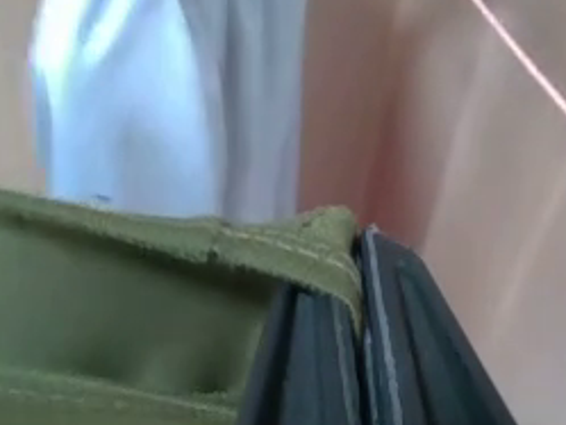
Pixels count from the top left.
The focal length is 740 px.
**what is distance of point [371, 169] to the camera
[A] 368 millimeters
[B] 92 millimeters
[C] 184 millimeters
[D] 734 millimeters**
[D]

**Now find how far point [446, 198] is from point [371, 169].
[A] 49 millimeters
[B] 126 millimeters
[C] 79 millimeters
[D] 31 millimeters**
[C]

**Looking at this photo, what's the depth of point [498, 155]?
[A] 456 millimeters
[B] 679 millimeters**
[B]

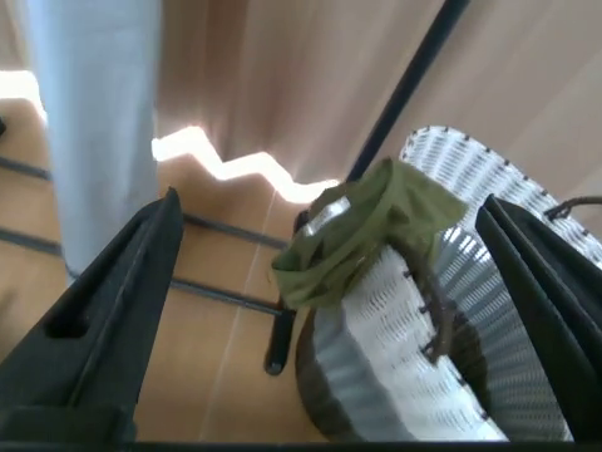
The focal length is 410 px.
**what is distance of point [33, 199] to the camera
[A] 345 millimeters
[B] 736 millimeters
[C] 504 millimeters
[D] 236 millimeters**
[B]

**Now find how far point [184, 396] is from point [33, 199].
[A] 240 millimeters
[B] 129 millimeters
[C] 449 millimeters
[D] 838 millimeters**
[C]

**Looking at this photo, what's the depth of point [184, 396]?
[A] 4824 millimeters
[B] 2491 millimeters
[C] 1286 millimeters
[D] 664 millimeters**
[D]

